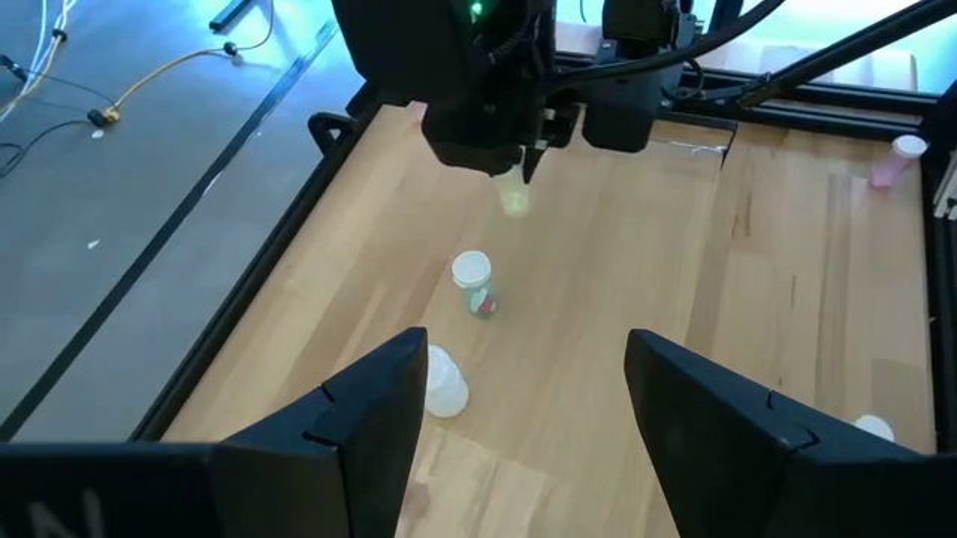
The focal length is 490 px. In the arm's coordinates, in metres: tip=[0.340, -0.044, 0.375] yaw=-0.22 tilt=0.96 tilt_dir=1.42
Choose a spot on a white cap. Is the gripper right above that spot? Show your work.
White cap: pixel (470, 266)
Spot straight below the gripper: (534, 516)
Error right in the image ≈ -0.036 m
Error up in the image ≈ 0.146 m
Image right, in the arm's axes = (cos(yaw), sin(yaw)) = (cos(-0.22), sin(-0.22)) = (0.976, -0.218)
Image up, in the arm's axes = (-sin(yaw), cos(yaw)) = (0.218, 0.976)
Move = error right × image right + error up × image up = -0.036 × (0.976, -0.218) + 0.146 × (0.218, 0.976) = (-0.003, 0.150) m
Goal = tip + move = (0.340, -0.044) + (-0.003, 0.150) = (0.337, 0.106) m
Length of the move = √((-0.003)² + 0.150²) = 0.150 m
Lined up (within 0.02 m)? 0.150 ≥ 0.02, so no
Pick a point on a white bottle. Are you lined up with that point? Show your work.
White bottle: pixel (446, 389)
Spot straight below the gripper: (534, 516)
Error right in the image ≈ -0.052 m
Error up in the image ≈ 0.066 m
Image right, in the arm's axes = (cos(yaw), sin(yaw)) = (cos(-0.22), sin(-0.22)) = (0.976, -0.218)
Image up, in the arm's axes = (-sin(yaw), cos(yaw)) = (0.218, 0.976)
Move = error right × image right + error up × image up = -0.052 × (0.976, -0.218) + 0.066 × (0.218, 0.976) = (-0.036, 0.076) m
Goal = tip + move = (0.340, -0.044) + (-0.036, 0.076) = (0.304, 0.032) m
Length of the move = √((-0.036)² + 0.076²) = 0.084 m
Lined up (within 0.02 m)? 0.084 ≥ 0.02, so no
